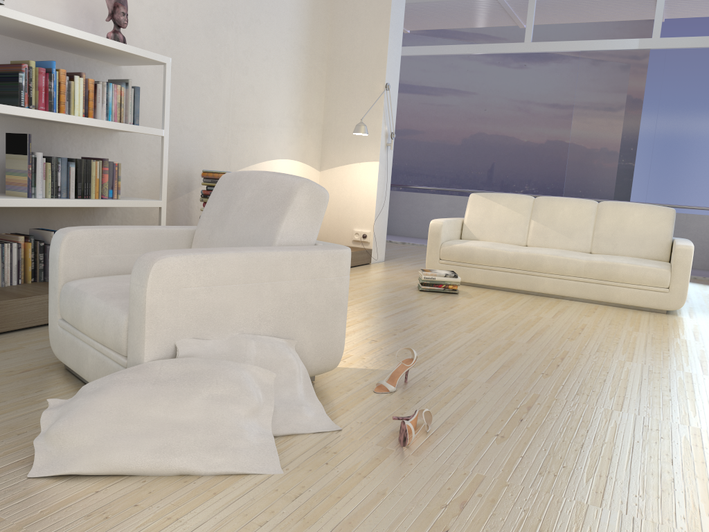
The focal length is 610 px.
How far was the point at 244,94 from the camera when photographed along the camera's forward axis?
545cm

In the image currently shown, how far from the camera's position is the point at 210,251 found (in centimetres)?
204

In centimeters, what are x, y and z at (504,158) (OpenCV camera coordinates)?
(332, -239, 1360)

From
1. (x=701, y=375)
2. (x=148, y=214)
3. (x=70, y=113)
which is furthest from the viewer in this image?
(x=148, y=214)

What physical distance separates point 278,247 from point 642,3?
7953 millimetres

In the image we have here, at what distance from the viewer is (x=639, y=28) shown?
14.3 metres

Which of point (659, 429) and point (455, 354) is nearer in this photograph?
point (659, 429)

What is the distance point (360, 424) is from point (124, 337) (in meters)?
0.85

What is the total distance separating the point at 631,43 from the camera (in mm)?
7595

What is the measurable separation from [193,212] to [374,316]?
1965 millimetres

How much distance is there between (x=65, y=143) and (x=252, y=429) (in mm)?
2863

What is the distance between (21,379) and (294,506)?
1364mm

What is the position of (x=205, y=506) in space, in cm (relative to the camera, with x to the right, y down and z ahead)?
(-38, 61, 155)

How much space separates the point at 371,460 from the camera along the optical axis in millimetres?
1877

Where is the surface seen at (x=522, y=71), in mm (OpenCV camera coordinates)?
(3664, -4238, 13399)

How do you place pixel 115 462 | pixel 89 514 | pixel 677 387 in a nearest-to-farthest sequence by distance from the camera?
pixel 89 514, pixel 115 462, pixel 677 387

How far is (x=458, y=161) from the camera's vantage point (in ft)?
43.8

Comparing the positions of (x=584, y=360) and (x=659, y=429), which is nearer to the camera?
(x=659, y=429)

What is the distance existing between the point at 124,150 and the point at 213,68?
1.18m

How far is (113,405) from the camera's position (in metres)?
1.74

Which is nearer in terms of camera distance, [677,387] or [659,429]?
[659,429]

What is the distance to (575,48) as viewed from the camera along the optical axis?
7.89 m

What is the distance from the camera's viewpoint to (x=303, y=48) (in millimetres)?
6192
